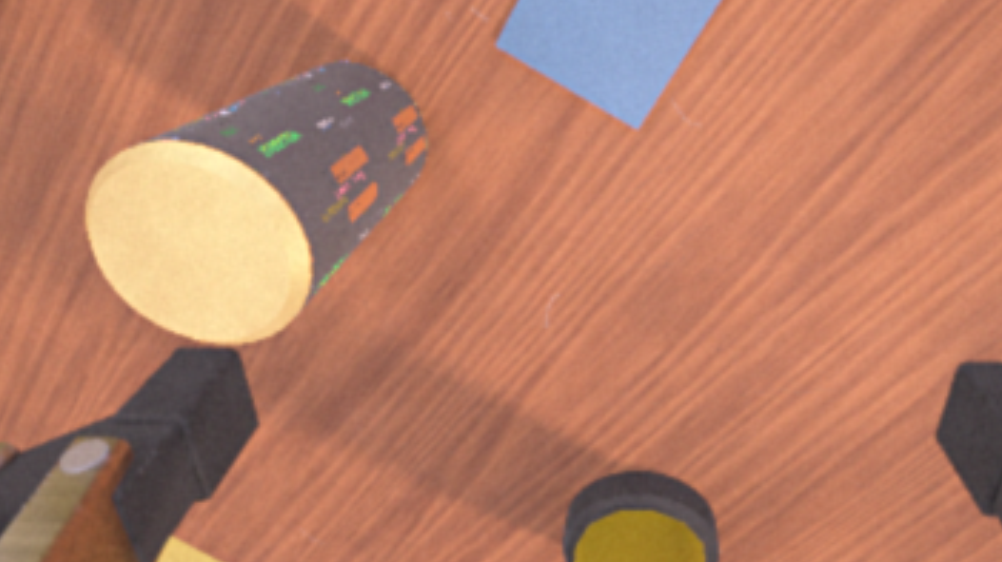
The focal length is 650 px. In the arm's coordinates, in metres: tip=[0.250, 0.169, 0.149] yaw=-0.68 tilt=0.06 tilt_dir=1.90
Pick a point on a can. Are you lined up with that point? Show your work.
Can: pixel (255, 201)
Spot straight below the gripper: (624, 97)
Error right in the image ≈ -0.099 m
Error up in the image ≈ -0.004 m
Image right, in the arm's axes = (cos(yaw), sin(yaw)) = (cos(-0.68), sin(-0.68)) = (0.778, -0.629)
Image up, in the arm's axes = (-sin(yaw), cos(yaw)) = (0.629, 0.778)
Move = error right × image right + error up × image up = -0.099 × (0.778, -0.629) + (-0.004) × (0.629, 0.778) = (-0.080, 0.059) m
Goal = tip + move = (0.250, 0.169) + (-0.080, 0.059) = (0.170, 0.228) m
Length of the move = √((-0.080)² + 0.059²) = 0.099 m
Lined up (within 0.02 m)? 0.099 ≥ 0.02, so no
